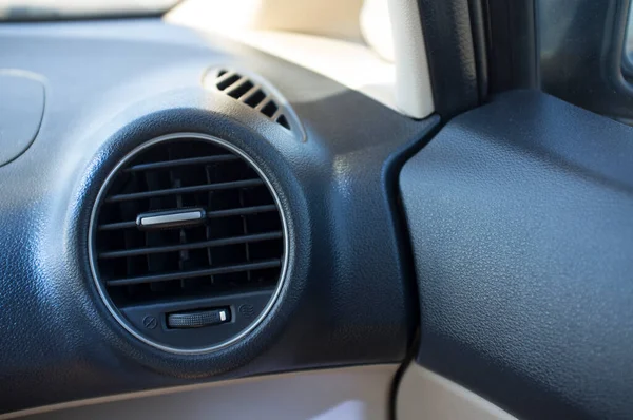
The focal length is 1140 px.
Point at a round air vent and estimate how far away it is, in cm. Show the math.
Pixel: (187, 244)
Endpoints: (180, 134), (195, 351)
Span in the image = √((195 − 180)² + (351 − 134)²) = 218 px
True span ≈ 9.7 cm
Distance from the camera = focal length × true span ÷ span in the image = 1140 × 9.7 ÷ 218 = 50.7 cm
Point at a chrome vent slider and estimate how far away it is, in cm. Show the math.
Pixel: (170, 218)
Endpoints: (136, 222), (204, 215)
Span in the image = √((204 − 136)² + (222 − 215)²) = 68 px
True span ≈ 2.9 cm
Distance from the camera = focal length × true span ÷ span in the image = 1140 × 2.9 ÷ 68 = 48.6 cm
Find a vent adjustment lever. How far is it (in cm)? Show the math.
Pixel: (198, 318)
Endpoints: (167, 322), (230, 315)
Span in the image = √((230 − 167)² + (322 − 315)²) = 63 px
True span ≈ 2.8 cm
Distance from the camera = focal length × true span ÷ span in the image = 1140 × 2.8 ÷ 63 = 50.7 cm
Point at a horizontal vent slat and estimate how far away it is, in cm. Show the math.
Pixel: (192, 246)
Endpoints: (99, 256), (281, 235)
Span in the image = √((281 − 99)² + (256 − 235)²) = 183 px
True span ≈ 8.0 cm
Distance from the camera = focal length × true span ÷ span in the image = 1140 × 8.0 ÷ 183 = 49.8 cm
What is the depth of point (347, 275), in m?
0.510
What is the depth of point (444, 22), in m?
0.516
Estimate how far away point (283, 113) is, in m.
0.532
